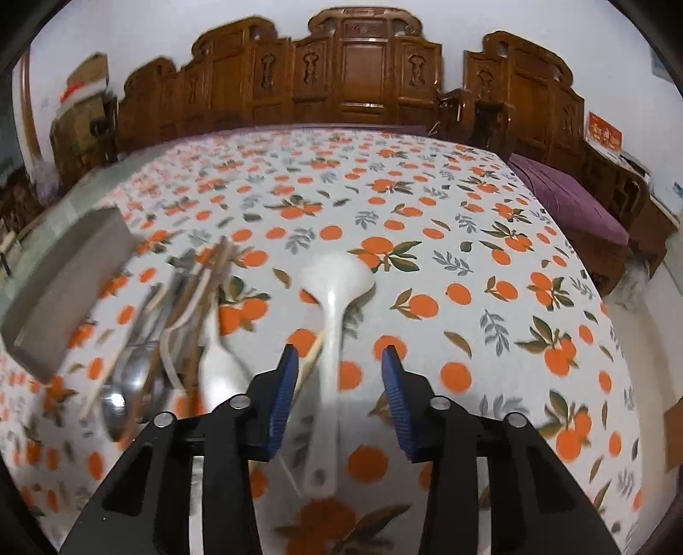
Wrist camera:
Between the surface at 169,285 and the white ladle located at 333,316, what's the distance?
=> 15.1 cm
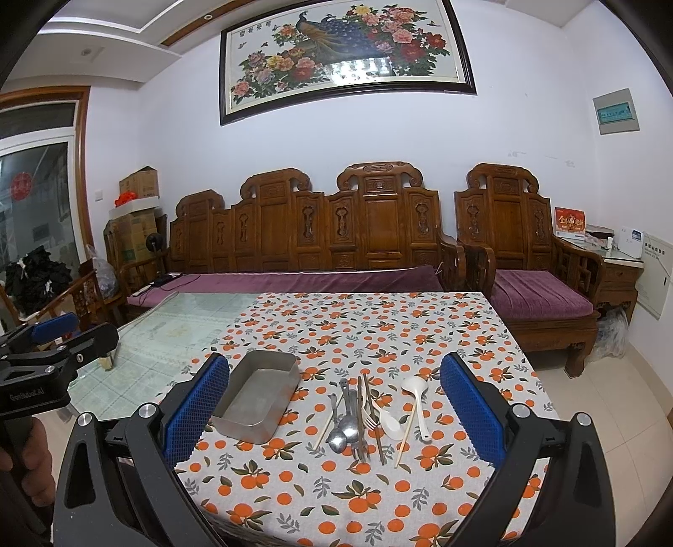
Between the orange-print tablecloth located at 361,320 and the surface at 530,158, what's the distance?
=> 156.5 cm
